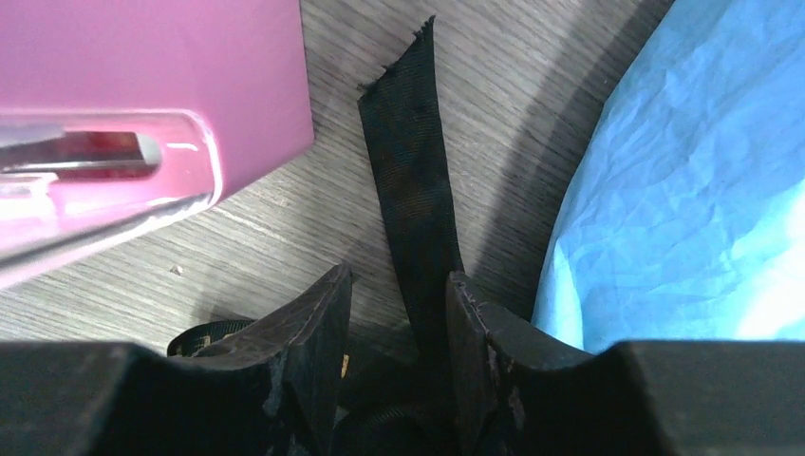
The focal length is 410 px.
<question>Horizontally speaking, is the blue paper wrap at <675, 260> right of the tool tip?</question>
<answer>yes</answer>
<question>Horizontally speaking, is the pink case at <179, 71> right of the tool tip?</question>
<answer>no</answer>
